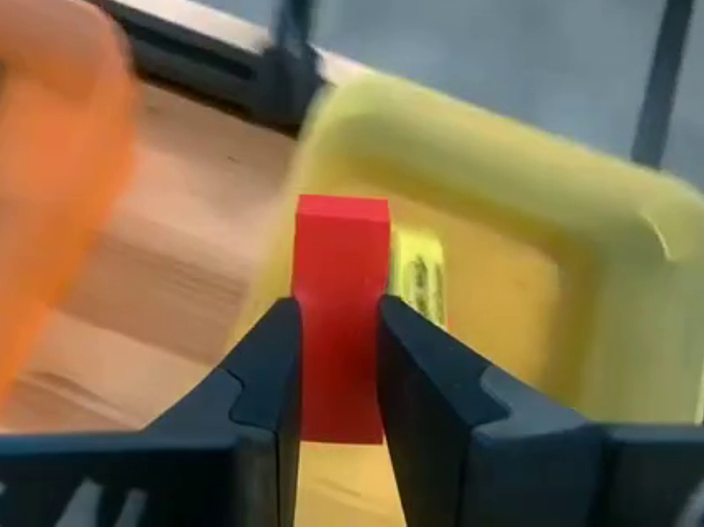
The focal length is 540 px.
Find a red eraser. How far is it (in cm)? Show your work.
Pixel: (342, 225)
Edges: (333, 441), (343, 198)
Span in the image = sqrt((343 - 333)^2 + (441 - 198)^2) = 243 px
Real span: about 4.6 cm
Depth = focal length * real span / span in the image = 540 * 4.6 / 243 = 10.2 cm
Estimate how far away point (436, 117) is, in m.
0.176
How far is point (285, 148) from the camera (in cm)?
22.7
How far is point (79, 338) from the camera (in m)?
0.202
